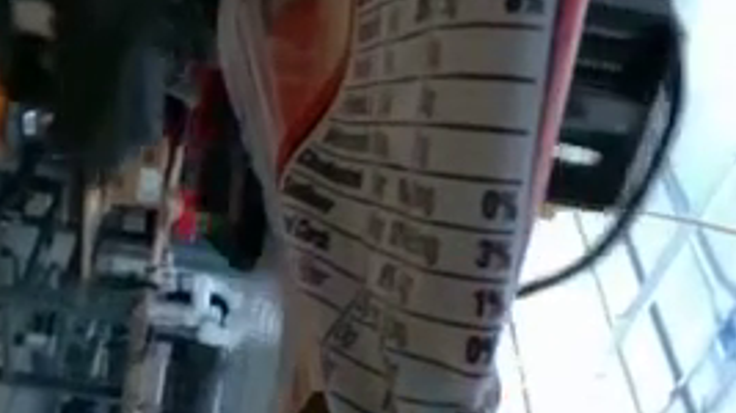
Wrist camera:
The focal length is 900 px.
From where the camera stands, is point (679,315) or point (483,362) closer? point (483,362)
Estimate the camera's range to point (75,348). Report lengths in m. approx. 4.21 m
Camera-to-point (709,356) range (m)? approx. 3.67 m
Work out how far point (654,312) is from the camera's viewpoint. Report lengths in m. approx. 4.16 m
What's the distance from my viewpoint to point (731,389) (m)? approx. 3.53 m
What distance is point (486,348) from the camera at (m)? approx. 0.08 m
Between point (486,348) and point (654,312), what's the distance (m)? approx. 4.30 m
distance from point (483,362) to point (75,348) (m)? approx. 4.43 m
